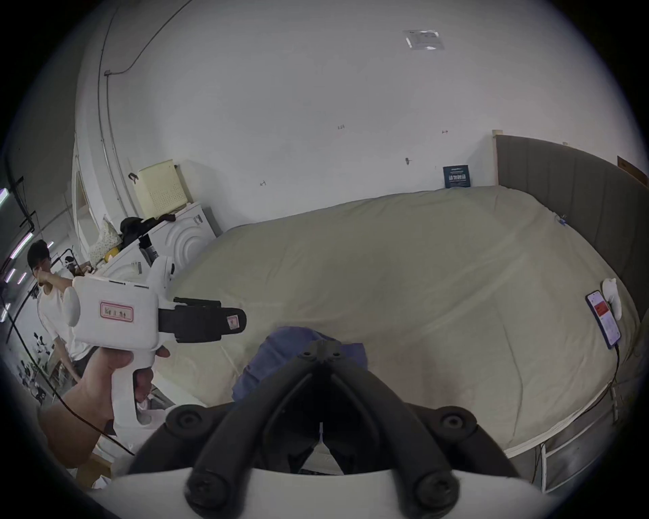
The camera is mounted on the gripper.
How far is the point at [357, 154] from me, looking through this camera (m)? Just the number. 1.029
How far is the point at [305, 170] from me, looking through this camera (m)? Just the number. 1.158
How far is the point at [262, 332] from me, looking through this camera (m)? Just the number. 0.424
